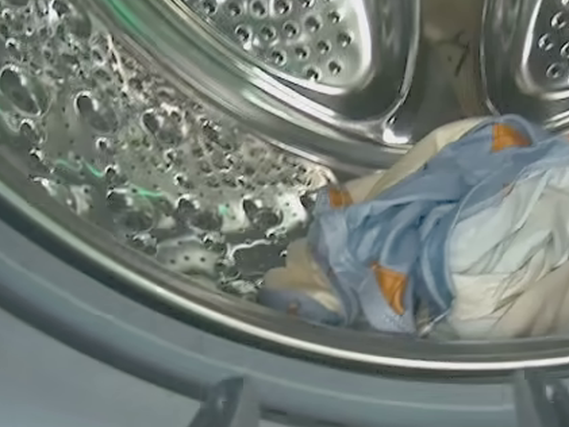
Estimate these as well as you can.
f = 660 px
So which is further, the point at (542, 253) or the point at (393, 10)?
The point at (393, 10).
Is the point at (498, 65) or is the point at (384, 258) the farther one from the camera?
The point at (498, 65).
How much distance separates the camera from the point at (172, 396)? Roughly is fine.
About 18 centimeters.
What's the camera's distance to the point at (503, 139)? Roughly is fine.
About 33 centimeters.
